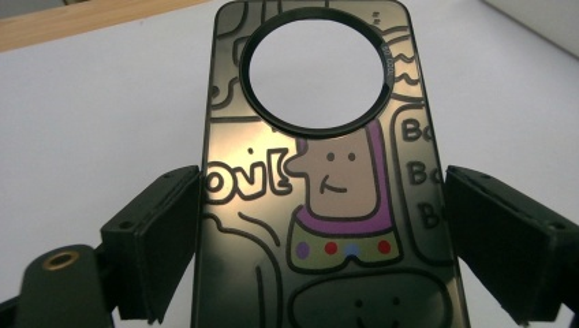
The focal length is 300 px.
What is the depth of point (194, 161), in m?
0.22
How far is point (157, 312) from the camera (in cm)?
6.7
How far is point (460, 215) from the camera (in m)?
0.08
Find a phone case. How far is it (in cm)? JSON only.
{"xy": [324, 249], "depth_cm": 7.9}
